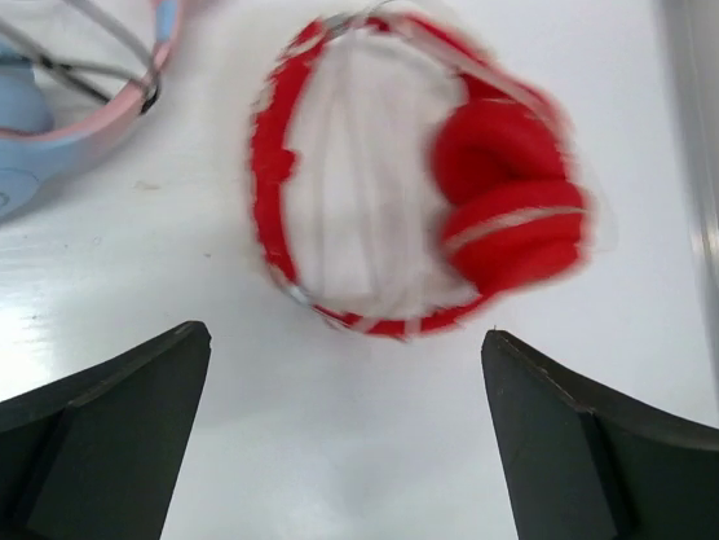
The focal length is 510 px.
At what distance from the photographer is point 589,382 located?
0.324 ft

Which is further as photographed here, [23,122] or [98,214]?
[98,214]

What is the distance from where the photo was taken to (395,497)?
303 mm

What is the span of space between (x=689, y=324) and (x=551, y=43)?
10.74 inches

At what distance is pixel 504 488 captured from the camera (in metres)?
0.340

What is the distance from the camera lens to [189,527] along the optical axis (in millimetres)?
251

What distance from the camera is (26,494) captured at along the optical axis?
72 mm

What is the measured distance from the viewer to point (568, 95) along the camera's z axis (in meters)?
0.398

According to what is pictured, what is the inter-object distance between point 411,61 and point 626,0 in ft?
0.807

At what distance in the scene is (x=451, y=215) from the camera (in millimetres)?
288

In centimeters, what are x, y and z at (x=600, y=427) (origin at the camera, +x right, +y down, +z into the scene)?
(3.7, 2.4, 7.6)

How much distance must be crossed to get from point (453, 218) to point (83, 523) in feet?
0.772

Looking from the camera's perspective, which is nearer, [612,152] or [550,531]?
[550,531]

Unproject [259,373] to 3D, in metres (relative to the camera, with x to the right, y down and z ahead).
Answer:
(-0.054, 0.056, 0.273)

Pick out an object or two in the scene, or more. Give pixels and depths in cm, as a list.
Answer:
- headphones (506, 213): 27.0 cm

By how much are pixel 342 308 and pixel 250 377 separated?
0.065 metres

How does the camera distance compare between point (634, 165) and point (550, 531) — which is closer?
point (550, 531)

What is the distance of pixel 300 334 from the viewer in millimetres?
285
